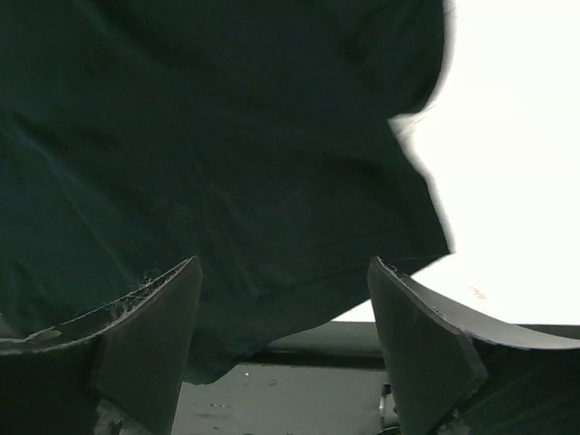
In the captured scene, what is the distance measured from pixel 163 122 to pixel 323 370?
222mm

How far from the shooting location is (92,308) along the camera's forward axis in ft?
0.962

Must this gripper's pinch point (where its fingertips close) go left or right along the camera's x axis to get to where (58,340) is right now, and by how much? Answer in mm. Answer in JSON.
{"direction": "left", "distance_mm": 44}

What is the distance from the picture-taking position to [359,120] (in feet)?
0.773

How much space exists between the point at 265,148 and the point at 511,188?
0.169 m

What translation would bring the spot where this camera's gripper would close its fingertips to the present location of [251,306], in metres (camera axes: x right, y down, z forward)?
(-0.026, 0.047, 0.124)

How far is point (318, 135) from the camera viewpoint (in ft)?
0.798

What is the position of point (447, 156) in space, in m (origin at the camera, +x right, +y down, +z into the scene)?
(0.107, -0.042, 0.237)

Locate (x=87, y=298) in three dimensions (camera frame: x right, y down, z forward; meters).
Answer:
(-0.167, 0.067, 0.292)

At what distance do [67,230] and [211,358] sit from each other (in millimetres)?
156

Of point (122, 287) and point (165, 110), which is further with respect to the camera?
point (122, 287)

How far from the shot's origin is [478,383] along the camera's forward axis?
6.3 centimetres

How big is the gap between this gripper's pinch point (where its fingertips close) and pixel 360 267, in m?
0.119

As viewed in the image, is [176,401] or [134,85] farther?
[134,85]

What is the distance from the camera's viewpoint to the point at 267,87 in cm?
23.5

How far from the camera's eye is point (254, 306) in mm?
273

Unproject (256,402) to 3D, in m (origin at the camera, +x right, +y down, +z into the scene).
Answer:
(-0.025, 0.150, 0.285)

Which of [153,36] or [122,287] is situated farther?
[122,287]

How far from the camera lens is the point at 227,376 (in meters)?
0.287

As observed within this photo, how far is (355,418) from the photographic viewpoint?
0.898ft

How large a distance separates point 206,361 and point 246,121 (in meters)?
0.191

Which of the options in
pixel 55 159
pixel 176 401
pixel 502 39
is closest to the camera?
pixel 176 401

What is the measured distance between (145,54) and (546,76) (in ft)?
0.885

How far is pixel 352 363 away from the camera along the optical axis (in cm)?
27.1

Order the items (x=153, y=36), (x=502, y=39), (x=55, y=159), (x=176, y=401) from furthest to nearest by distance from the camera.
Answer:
(x=55, y=159) > (x=153, y=36) > (x=502, y=39) > (x=176, y=401)

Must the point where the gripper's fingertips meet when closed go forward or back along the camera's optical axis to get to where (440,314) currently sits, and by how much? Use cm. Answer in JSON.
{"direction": "back", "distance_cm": 6.3}

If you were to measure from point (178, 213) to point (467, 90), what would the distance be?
0.219 m
